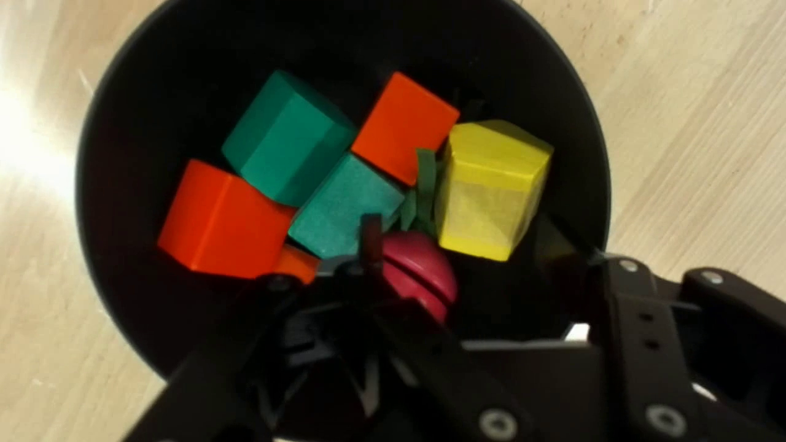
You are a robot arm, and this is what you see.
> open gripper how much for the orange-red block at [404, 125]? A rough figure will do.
3 cm
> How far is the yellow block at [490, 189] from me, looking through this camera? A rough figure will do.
15 cm
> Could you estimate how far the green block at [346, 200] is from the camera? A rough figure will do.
16 cm
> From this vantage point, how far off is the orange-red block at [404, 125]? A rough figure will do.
16 cm
